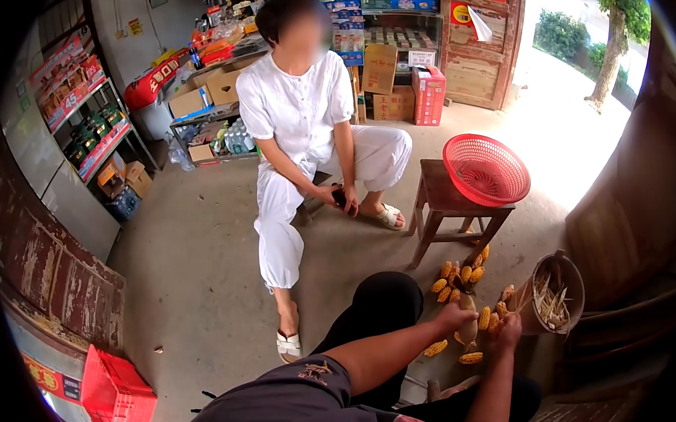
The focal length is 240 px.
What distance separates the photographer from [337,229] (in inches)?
47.48

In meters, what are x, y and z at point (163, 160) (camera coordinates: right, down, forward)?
(-1.862, -0.507, 1.967)

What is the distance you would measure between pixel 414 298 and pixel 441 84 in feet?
5.137

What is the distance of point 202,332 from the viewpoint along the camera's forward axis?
925mm

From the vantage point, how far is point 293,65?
2.279 feet

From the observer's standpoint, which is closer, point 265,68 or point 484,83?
point 265,68

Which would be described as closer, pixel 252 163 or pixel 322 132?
pixel 322 132

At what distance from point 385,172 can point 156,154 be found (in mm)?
2609

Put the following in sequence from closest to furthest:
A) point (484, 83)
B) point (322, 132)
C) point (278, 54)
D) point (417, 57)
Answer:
point (278, 54) → point (322, 132) → point (417, 57) → point (484, 83)

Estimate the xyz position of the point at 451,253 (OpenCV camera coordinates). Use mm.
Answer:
(560, 218, 1060)

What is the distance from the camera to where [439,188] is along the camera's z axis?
0.693 m

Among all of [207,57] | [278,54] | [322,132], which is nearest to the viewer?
[278,54]

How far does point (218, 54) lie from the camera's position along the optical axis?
1253mm

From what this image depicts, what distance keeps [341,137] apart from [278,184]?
0.317 m

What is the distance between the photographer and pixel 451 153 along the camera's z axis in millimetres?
722

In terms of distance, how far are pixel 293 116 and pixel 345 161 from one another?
28.8 cm

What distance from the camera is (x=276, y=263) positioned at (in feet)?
2.578

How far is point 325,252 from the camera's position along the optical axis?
1.152 meters

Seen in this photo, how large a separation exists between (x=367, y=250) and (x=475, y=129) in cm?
160.2

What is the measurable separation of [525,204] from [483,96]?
1.288 m

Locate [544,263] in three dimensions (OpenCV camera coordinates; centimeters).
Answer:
(92.3, 25.6, 74.2)

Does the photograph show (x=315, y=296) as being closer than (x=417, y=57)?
Yes

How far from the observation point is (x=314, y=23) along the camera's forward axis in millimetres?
533
